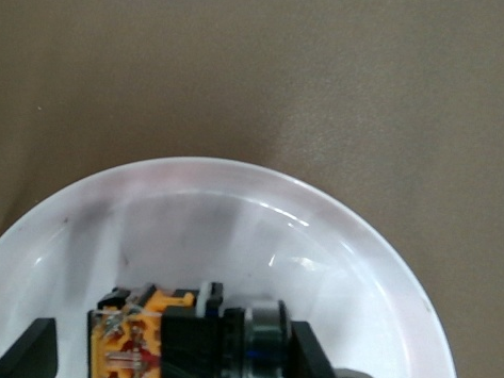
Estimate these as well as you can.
Q1. Fingertips to the switch seen at column 181, row 352: how far? Report lengths in m.
A1. That's about 0.032 m.

